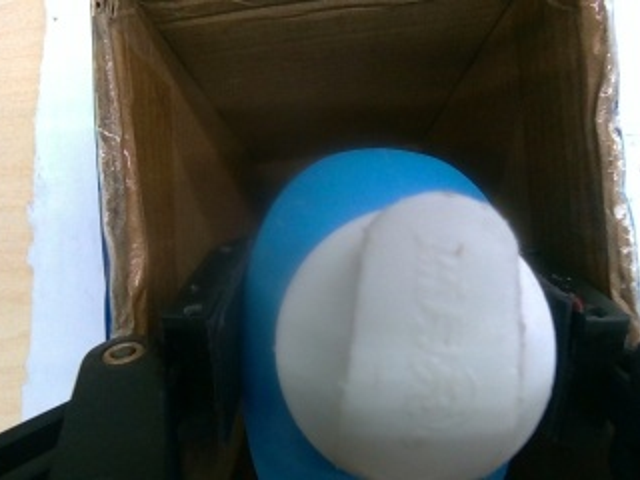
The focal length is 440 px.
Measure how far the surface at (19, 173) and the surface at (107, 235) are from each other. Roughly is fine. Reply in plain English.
Going straight from the surface at (19, 173) to the surface at (107, 235) covers 245 mm.
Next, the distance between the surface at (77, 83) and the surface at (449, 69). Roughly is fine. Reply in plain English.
distance from the surface at (77, 83) to the surface at (449, 69) is roughly 234 mm
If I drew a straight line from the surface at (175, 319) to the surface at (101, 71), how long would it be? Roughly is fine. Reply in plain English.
distance from the surface at (175, 319) to the surface at (101, 71) is roughly 52 mm
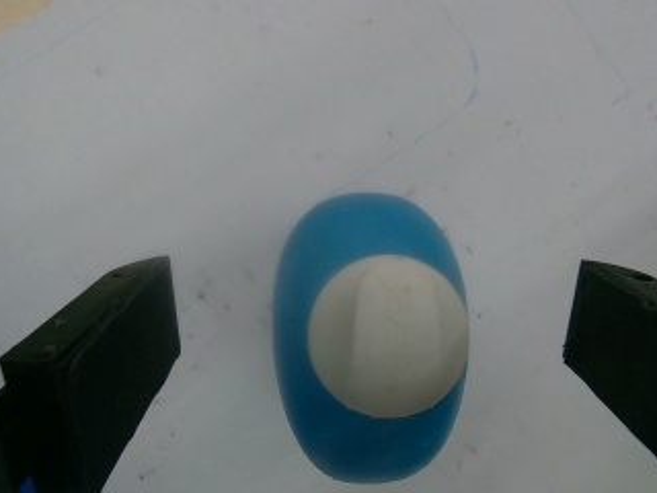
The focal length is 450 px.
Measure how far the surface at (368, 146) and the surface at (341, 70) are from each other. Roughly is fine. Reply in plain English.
Going straight from the surface at (368, 146) to the surface at (341, 70) covers 52 mm.
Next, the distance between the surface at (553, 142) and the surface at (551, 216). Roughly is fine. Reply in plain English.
distance from the surface at (553, 142) to the surface at (551, 216) is roughly 48 mm
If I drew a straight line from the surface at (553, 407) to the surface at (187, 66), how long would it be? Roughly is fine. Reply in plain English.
distance from the surface at (553, 407) to the surface at (187, 66) is roughly 314 mm
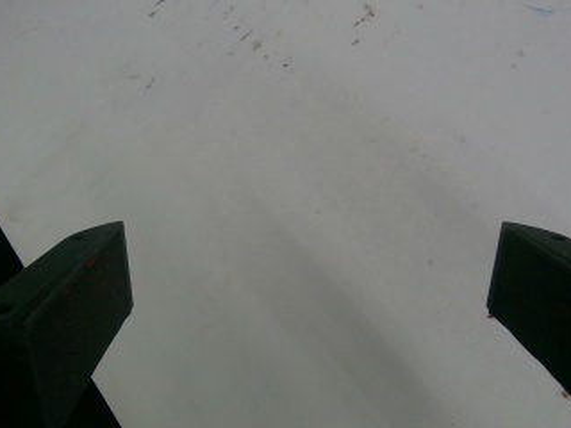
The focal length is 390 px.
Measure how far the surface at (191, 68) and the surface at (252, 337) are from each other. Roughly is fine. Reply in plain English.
Going straight from the surface at (191, 68) to the surface at (252, 337) covers 159 mm.
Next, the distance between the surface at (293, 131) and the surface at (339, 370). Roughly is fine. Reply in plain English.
distance from the surface at (293, 131) to the surface at (339, 370) is roughly 122 mm
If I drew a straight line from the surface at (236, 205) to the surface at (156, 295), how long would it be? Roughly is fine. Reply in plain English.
distance from the surface at (236, 205) to the surface at (156, 295) is roughly 62 mm
